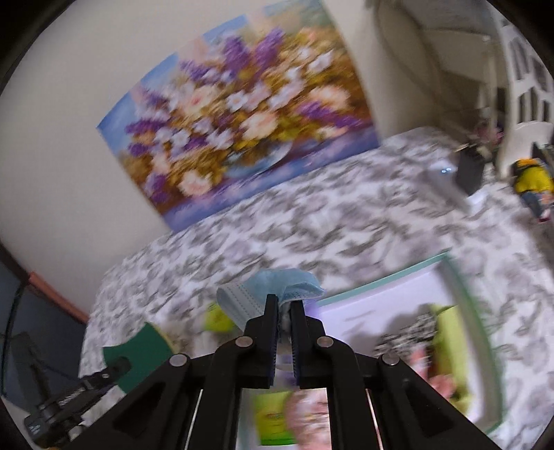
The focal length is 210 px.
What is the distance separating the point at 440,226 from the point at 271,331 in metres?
0.308

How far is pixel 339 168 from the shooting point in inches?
16.99

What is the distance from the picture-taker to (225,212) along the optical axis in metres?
0.508

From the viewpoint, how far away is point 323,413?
147 millimetres

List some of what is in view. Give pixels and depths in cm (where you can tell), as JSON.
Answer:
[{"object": "blue face mask", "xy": [273, 290]}, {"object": "partly filled tray", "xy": [387, 280], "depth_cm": 22.9}, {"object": "green-yellow packet", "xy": [272, 418], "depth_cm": 16.4}, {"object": "painting", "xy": [239, 114], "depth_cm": 37.5}]

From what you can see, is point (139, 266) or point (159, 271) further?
point (139, 266)

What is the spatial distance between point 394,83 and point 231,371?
61.2 cm

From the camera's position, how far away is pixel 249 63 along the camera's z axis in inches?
11.92

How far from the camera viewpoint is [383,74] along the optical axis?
0.345 m

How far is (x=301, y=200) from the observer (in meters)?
0.414

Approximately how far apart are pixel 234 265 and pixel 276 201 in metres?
0.163

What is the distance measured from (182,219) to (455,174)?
61.6cm

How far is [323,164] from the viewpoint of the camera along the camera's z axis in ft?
1.493

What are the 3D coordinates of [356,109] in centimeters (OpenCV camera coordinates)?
(16.3, -28.9, 37.0)

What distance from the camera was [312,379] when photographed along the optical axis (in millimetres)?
62

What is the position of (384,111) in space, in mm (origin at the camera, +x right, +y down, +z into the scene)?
(259, -333, 411)

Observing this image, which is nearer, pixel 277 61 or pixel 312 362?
pixel 312 362

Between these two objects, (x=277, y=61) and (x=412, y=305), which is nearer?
(x=412, y=305)
